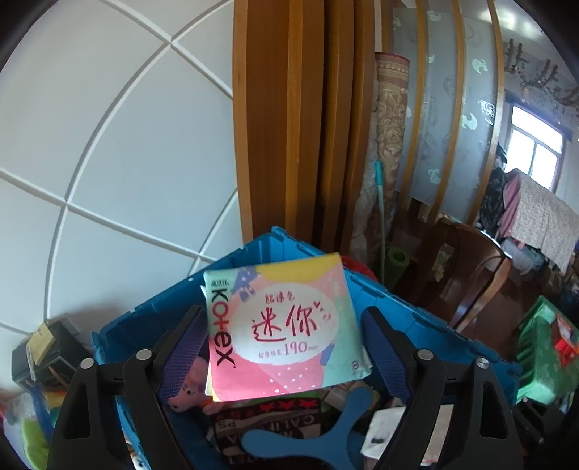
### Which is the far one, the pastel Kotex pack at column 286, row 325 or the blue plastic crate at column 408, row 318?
The blue plastic crate, it's more distant.

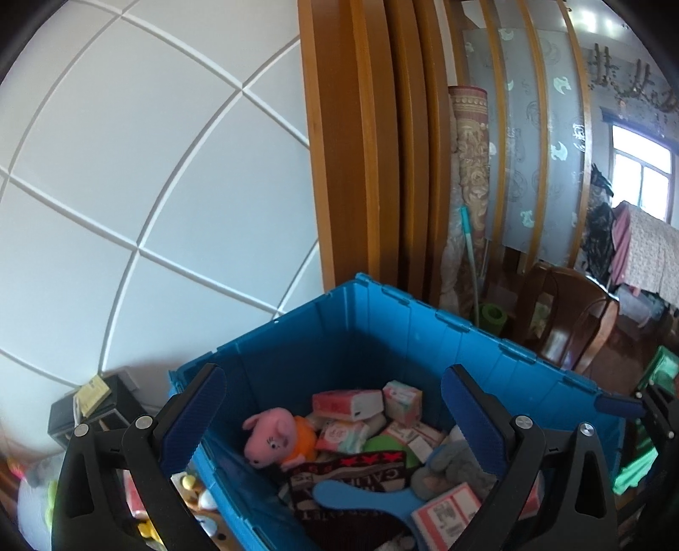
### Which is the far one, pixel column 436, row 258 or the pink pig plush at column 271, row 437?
Pixel column 436, row 258, it's more distant.

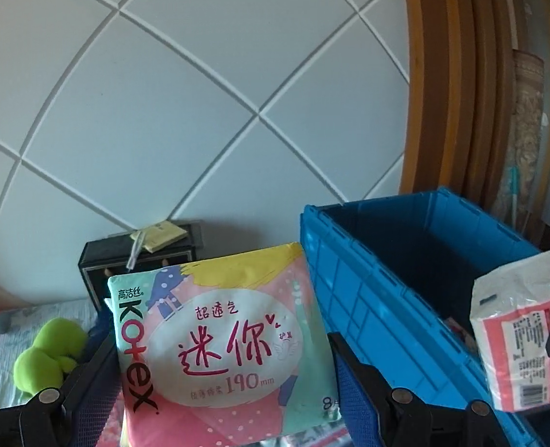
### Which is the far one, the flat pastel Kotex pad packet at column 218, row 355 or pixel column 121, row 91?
Pixel column 121, row 91, it's more distant.

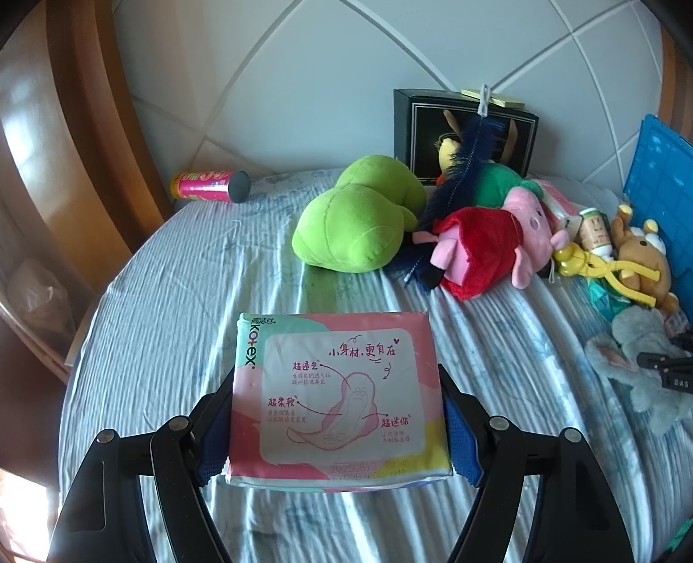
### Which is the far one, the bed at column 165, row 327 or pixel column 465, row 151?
Pixel column 465, row 151, it's more distant.

